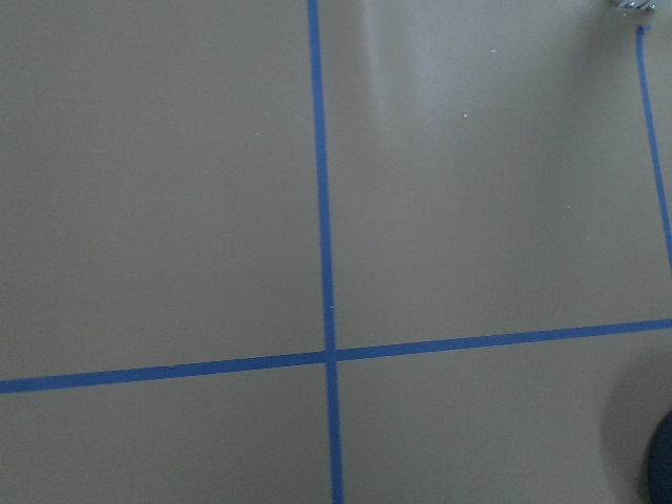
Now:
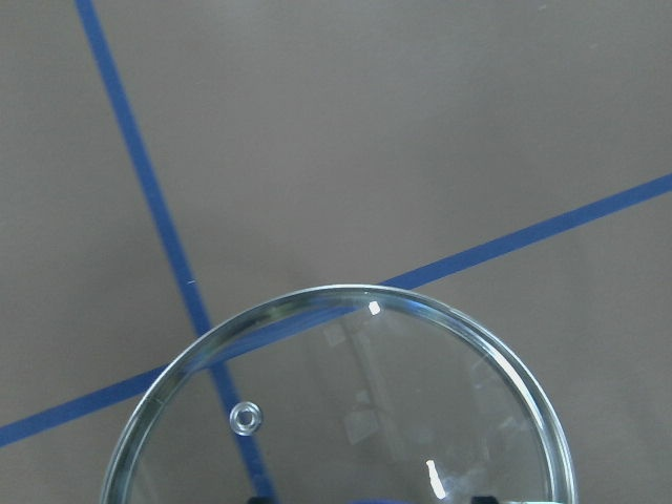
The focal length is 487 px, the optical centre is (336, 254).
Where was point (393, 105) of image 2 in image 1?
[475, 236]
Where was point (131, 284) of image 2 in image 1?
[299, 296]
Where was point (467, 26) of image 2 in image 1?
[526, 203]
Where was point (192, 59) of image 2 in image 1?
[369, 170]
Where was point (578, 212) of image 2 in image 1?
[558, 331]
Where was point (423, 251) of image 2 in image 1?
[470, 328]
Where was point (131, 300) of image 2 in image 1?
[296, 307]
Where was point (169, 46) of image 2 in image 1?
[358, 157]
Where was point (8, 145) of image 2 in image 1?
[246, 185]
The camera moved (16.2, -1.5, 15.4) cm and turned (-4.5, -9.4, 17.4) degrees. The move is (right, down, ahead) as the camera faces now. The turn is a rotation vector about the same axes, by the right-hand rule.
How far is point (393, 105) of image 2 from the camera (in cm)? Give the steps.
Same point in image 1: (475, 236)
Lens distortion: small
Without the rotation = (475, 236) rotated by (4.5, 9.4, -17.4) degrees = (548, 139)
Disparity in x = 548 - 393 = 155 px
Pixels from centre = 548 - 336 = 212 px
Depth = (focal length * move right - pixels from centre * move ahead) / disparity = (487 * 16.2 - 212 * 15.4) / 155 = (7889.4 - 3264.8) / 155 = 4624.6 / 155 = 29.8 cm
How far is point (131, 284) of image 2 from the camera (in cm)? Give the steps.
Same point in image 1: (299, 296)
Lens distortion: small
Without the rotation = (299, 296) rotated by (4.5, 9.4, -17.4) degrees = (386, 255)
Disparity in x = 386 - 131 = 255 px
Pixels from centre = 386 - 336 = 50 px
Depth = (focal length * move right - pixels from centre * move ahead) / disparity = (487 * 16.2 - 50 * 15.4) / 255 = (7889.4 - 770) / 255 = 7119.4 / 255 = 27.9 cm
